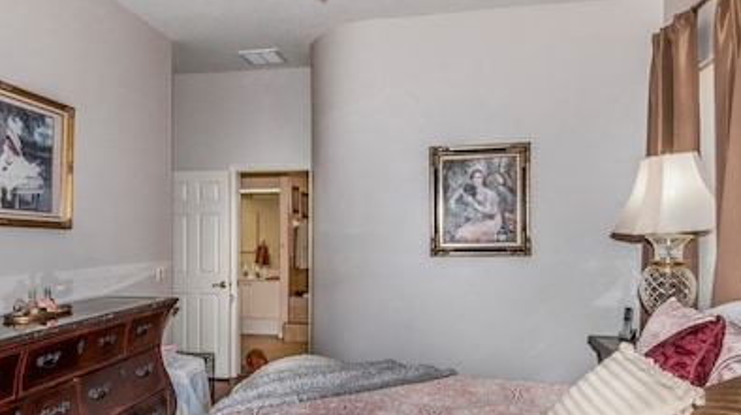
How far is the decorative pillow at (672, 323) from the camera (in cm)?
185.2
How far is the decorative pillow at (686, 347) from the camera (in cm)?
153.4
